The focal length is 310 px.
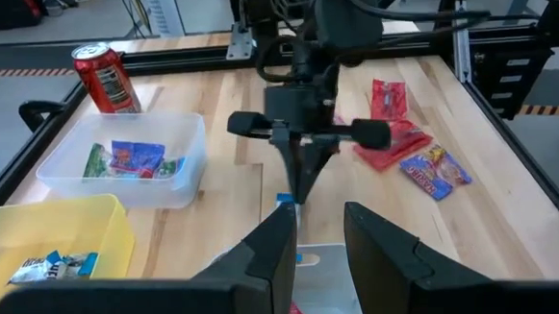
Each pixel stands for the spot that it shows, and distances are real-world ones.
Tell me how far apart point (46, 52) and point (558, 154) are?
3.844 m

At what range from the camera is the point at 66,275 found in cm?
33.8

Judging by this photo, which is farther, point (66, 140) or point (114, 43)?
point (114, 43)

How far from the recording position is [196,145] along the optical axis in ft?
1.374

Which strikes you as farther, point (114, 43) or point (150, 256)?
point (114, 43)

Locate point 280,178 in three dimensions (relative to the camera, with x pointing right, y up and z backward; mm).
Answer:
(2, -30, -436)

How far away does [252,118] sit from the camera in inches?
14.31

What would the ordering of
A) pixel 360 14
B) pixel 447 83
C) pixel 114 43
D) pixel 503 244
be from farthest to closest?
pixel 114 43, pixel 447 83, pixel 503 244, pixel 360 14

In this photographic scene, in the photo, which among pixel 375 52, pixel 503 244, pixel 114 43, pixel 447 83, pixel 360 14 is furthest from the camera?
pixel 114 43

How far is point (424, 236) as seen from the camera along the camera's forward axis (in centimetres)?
35.2

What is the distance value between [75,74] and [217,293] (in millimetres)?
3025

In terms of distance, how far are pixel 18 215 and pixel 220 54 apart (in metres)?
0.463

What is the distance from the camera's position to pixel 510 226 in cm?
35.0

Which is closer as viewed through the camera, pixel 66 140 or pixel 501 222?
pixel 501 222

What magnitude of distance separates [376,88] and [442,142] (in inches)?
6.34

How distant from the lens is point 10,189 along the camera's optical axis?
1.492 ft

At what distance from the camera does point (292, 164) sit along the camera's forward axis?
1.168 feet

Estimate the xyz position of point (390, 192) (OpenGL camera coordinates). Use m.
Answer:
(0.145, -0.047, -0.401)

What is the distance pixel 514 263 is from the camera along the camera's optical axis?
319 millimetres

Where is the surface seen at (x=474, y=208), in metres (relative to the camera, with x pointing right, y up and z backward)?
(0.241, -0.064, -0.371)

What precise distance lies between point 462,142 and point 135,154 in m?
0.479

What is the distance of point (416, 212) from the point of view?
37.6 cm

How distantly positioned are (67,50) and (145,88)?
2.866 m
